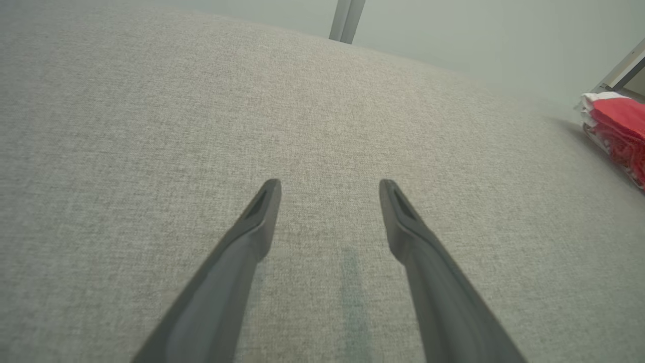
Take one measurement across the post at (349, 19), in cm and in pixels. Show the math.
Actual span ≈ 6.9 cm
Endpoints: (333, 16), (358, 22)
Span in pixels = sqrt((358 - 333)^2 + (22 - 16)^2) = 26 px
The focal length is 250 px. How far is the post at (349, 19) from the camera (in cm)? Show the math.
Distance from the camera = focal length * actual span / span in pixels = 250 * 6.9 / 26 = 66.3 cm
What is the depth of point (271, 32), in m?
0.305
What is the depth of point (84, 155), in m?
0.128
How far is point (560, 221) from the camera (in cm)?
19.4
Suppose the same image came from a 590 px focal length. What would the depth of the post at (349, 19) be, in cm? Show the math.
Distance from the camera = focal length * actual span / span in pixels = 590 * 6.9 / 26 = 156.6 cm
